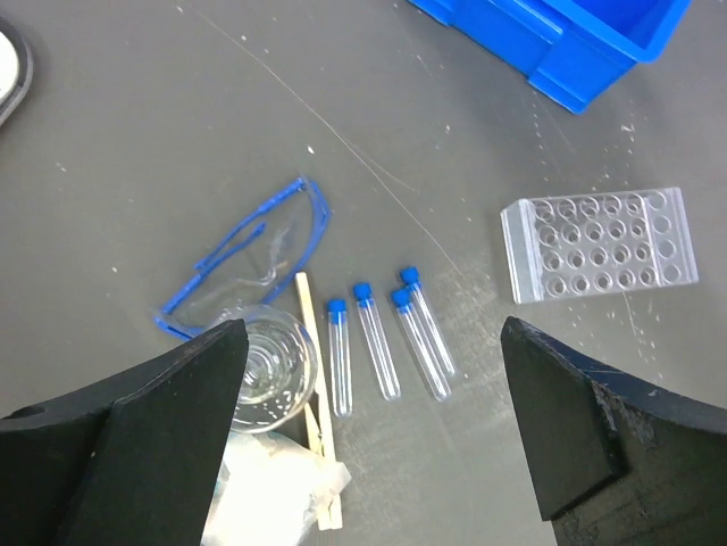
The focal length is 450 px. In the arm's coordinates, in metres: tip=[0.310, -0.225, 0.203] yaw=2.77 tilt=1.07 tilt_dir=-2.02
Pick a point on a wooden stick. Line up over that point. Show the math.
Wooden stick: pixel (334, 518)
Spot straight below the gripper: (343, 347)
Error right in the picture ~ -0.006 m
Error up in the picture ~ -0.114 m
Picture right, in the arm's axes = (cos(yaw), sin(yaw)) = (cos(2.77), sin(2.77)) = (-0.932, 0.363)
Picture up, in the arm's axes = (-sin(yaw), cos(yaw)) = (-0.363, -0.932)
Move = error right * picture right + error up * picture up = -0.006 * (-0.932, 0.363) + (-0.114) * (-0.363, -0.932) = (0.047, 0.104) m
New position = tip + move = (0.310, -0.225) + (0.047, 0.104) = (0.357, -0.121) m
Length of the move = sqrt(0.047**2 + 0.104**2) = 0.114 m
Lined up already (within 0.02 m)? 0.114 >= 0.02, so no
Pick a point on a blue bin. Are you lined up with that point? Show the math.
Blue bin: pixel (574, 46)
Spot straight below the gripper: (343, 347)
Error right in the picture ~ 0.162 m
Error up in the picture ~ 0.213 m
Picture right, in the arm's axes = (cos(yaw), sin(yaw)) = (cos(2.77), sin(2.77)) = (-0.932, 0.363)
Picture up, in the arm's axes = (-sin(yaw), cos(yaw)) = (-0.363, -0.932)
Move = error right * picture right + error up * picture up = 0.162 * (-0.932, 0.363) + 0.213 * (-0.363, -0.932) = (-0.228, -0.140) m
New position = tip + move = (0.310, -0.225) + (-0.228, -0.140) = (0.082, -0.365) m
Length of the move = sqrt((-0.228)**2 + (-0.140)**2) = 0.268 m
Lined up (within 0.02 m)? 0.268 >= 0.02, so no
